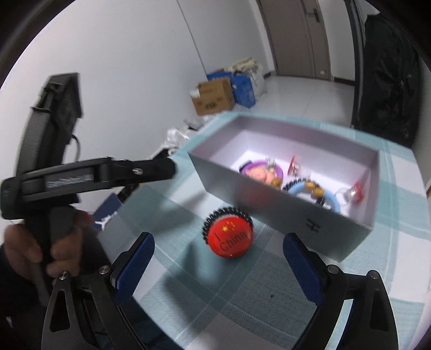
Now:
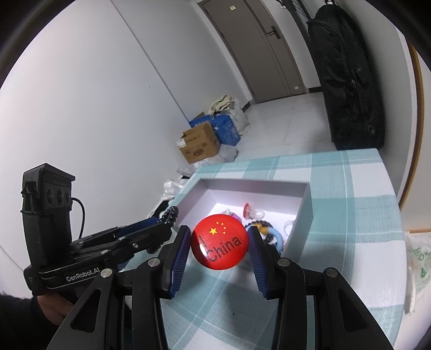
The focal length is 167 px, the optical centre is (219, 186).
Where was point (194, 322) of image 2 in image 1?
[213, 303]
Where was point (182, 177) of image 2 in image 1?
[188, 128]
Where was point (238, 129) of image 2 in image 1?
[256, 93]
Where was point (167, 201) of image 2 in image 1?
[167, 150]
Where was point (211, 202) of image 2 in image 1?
[243, 147]
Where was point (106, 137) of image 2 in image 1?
[116, 73]
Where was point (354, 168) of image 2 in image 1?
[394, 160]
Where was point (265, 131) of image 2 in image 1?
[282, 103]
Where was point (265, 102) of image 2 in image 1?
[286, 76]
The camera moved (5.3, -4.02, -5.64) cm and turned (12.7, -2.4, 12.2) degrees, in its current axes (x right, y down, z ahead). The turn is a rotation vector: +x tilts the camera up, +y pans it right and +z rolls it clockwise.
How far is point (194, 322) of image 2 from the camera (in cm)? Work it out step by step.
In image 1: (213, 303)
Lens distortion: too large to triangulate
Depth ≈ 15.0 cm
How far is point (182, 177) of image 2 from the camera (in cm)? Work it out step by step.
In image 1: (188, 128)
Lens distortion: small
Without the rotation = (188, 128) rotated by (-12.7, 2.4, -12.2) degrees = (189, 174)
Disparity in x = 189 − 182 = 7 px, too small to triangulate
Depth ≈ 130.6 cm
